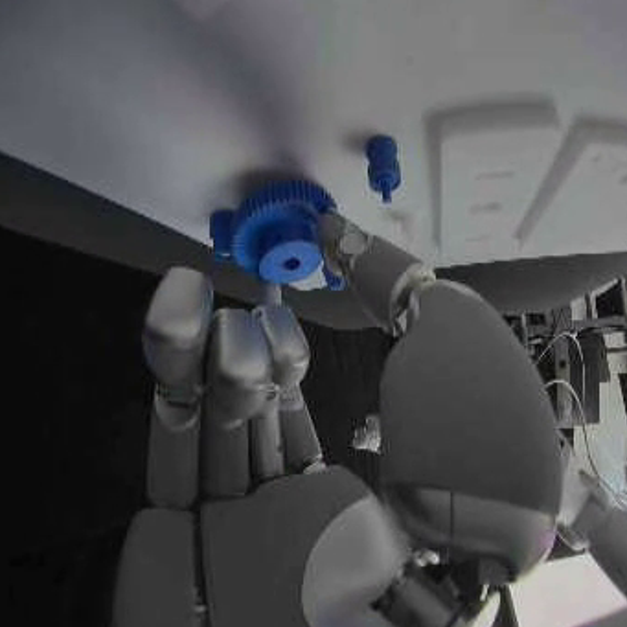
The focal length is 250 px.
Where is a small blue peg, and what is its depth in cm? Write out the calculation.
Pixel: (381, 162)
Edges: (379, 134), (387, 203)
Apparent span = √((387 - 379)² + (203 - 134)²) = 69 px
True span ≈ 2.4 cm
Distance from the camera = focal length · true span / apparent span = 250 · 2.4 / 69 = 8.7 cm
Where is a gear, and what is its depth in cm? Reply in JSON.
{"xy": [280, 228], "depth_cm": 12.0}
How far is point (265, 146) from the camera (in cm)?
9.3
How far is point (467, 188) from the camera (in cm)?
10.4
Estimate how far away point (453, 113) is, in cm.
7.3
